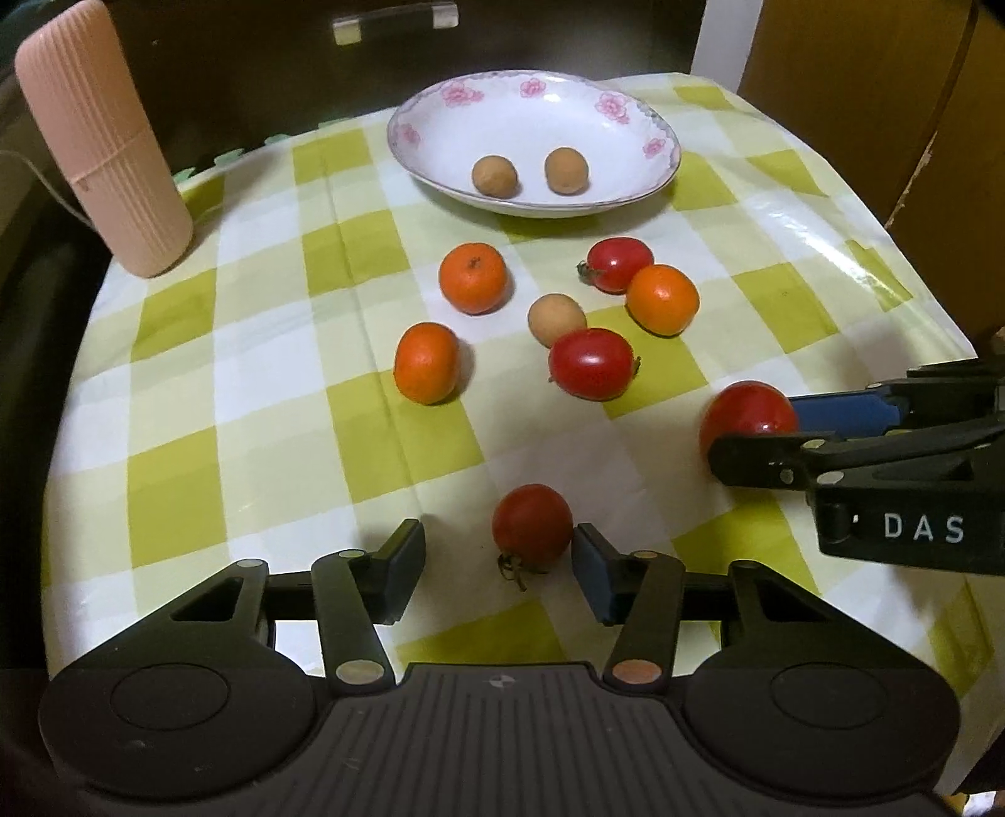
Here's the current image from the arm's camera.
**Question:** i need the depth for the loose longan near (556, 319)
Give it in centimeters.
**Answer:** Its depth is about 20 cm.

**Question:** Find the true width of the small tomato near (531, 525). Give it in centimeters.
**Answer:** I'd estimate 3 cm.

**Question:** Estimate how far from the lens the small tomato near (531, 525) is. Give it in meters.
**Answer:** About 0.16 m.

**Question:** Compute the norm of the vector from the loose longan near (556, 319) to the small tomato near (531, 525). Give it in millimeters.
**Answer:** That's roughly 92 mm.

